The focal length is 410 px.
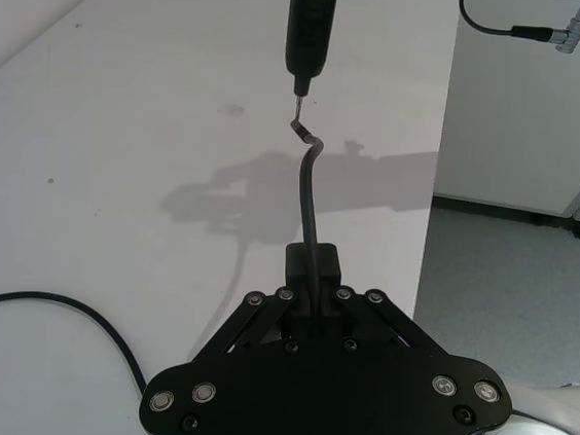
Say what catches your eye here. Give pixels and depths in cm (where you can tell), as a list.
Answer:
- cable (306, 198)
- grey floor (526, 288): 114.3 cm

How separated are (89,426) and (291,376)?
199 mm

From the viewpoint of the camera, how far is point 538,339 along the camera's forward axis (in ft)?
3.452

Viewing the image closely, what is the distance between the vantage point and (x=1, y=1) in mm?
477

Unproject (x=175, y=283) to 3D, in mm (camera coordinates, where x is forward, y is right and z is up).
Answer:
(297, -84, -48)

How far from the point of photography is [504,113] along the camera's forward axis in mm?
995

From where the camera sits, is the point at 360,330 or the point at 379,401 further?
the point at 360,330

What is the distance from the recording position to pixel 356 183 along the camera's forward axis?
0.349m

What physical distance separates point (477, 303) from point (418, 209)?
0.932m

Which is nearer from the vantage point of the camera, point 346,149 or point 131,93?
point 346,149

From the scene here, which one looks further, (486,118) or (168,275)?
(486,118)

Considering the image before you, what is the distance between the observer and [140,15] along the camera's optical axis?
540mm

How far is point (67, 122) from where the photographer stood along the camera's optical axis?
0.412 meters

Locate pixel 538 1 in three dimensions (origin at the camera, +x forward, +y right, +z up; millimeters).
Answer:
(789, 487, 423)

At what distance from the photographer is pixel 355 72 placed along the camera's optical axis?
1.468ft

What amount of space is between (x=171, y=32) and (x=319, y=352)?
506 millimetres

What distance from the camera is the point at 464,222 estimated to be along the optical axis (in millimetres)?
1290

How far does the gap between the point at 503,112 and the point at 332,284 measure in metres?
1.023
